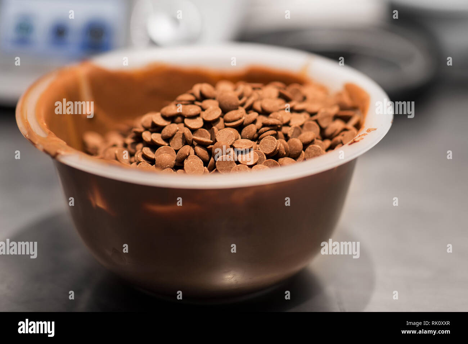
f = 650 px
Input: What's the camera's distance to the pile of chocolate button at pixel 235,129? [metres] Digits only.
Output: 0.397
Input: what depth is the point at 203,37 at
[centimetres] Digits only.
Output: 57.4
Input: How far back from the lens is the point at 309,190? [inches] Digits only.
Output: 13.5
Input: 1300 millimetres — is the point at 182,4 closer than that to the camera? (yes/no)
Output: Yes.
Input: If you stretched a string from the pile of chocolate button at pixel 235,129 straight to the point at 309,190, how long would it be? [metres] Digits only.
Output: 0.075
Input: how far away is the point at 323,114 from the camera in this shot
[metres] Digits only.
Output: 0.412
